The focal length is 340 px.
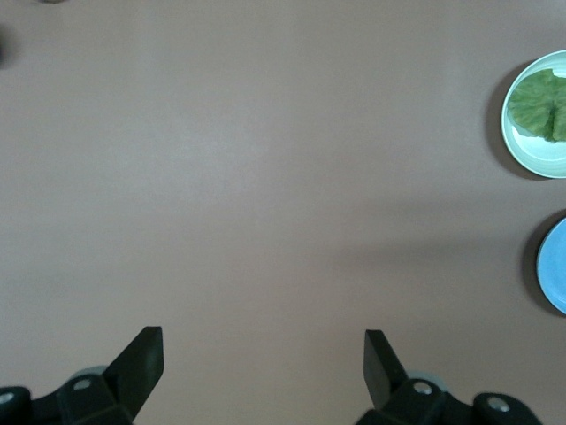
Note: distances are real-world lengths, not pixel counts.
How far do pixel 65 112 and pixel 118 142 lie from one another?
107mm

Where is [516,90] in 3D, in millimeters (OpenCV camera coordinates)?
(370, -202, 546)

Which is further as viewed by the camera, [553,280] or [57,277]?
[57,277]

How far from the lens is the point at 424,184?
58.4 centimetres

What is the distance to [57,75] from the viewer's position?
0.596m

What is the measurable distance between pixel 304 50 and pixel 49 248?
0.580 meters

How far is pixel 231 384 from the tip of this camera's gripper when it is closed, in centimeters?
54.7

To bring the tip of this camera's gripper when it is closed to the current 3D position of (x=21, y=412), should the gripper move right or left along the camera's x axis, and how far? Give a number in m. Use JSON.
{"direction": "left", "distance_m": 0.063}

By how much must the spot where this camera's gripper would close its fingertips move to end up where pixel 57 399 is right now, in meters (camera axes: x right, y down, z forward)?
(-0.057, -0.008, -0.064)

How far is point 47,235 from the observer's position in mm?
627

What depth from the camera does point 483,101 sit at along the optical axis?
56.5 centimetres

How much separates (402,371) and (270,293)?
1.681 feet

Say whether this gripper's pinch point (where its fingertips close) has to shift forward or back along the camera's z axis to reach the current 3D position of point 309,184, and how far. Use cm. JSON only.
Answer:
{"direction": "forward", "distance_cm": 42.9}

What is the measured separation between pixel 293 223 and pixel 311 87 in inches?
9.19

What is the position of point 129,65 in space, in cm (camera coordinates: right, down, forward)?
(-27.0, -26.0, 58.8)

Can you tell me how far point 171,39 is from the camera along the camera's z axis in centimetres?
58.0

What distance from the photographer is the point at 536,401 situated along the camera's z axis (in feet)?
2.013

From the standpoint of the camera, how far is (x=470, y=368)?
2.013ft

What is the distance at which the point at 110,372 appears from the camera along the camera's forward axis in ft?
0.378

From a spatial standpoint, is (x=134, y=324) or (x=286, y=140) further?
(x=134, y=324)

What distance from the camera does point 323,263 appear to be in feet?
1.991

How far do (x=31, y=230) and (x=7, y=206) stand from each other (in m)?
0.061

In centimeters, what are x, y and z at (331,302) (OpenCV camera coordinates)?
(8.1, 15.4, 61.4)

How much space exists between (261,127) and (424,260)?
367 millimetres

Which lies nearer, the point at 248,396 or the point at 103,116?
the point at 103,116
